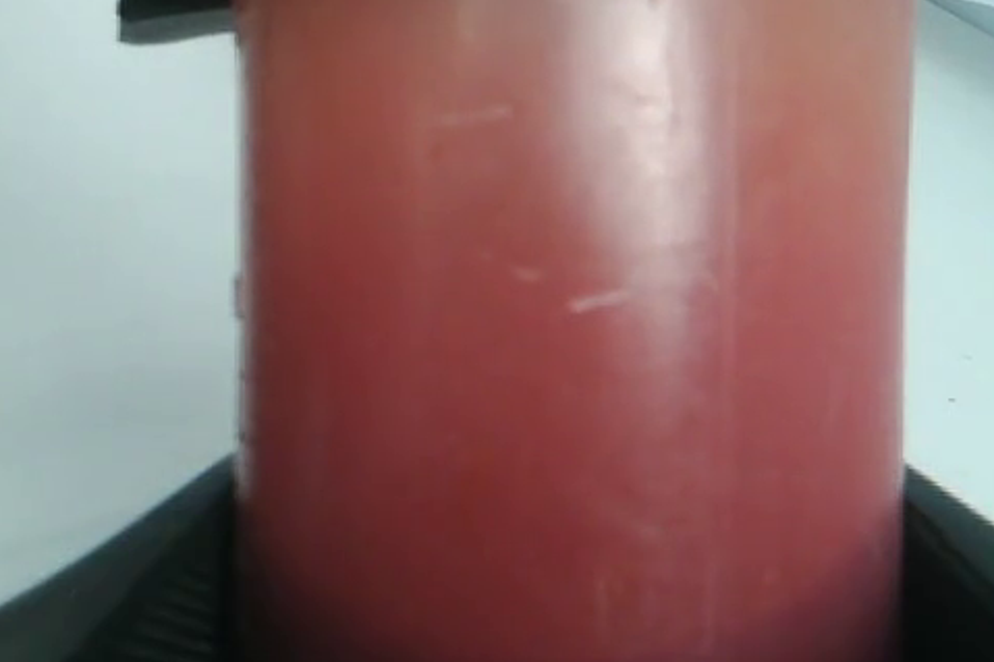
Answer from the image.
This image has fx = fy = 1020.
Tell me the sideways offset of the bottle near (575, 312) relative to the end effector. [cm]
right: 0.1 cm
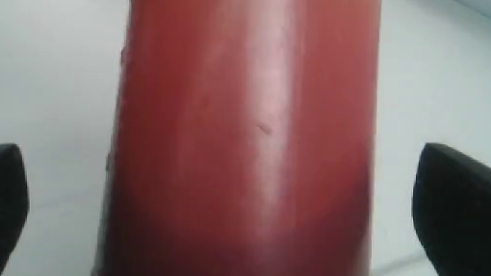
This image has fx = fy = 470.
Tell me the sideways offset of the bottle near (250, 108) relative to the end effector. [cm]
right: 0.5 cm
